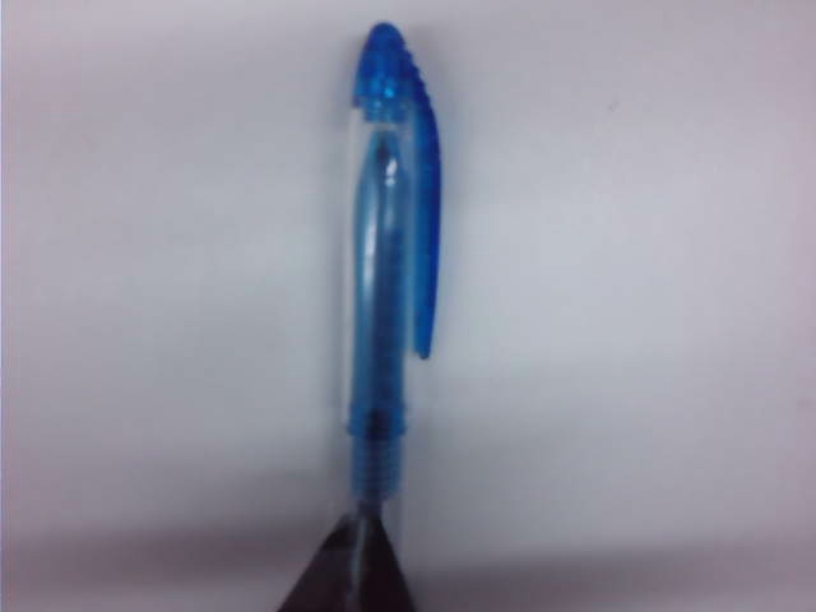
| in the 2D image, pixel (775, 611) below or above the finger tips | below |
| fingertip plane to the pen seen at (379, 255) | 1.2in |
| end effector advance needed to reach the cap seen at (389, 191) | 1.3in |
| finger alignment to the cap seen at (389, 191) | 0.1in right, then 1.8in up |
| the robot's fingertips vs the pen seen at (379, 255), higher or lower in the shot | lower |
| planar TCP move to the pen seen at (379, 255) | 0.1in right, then 1.4in up |
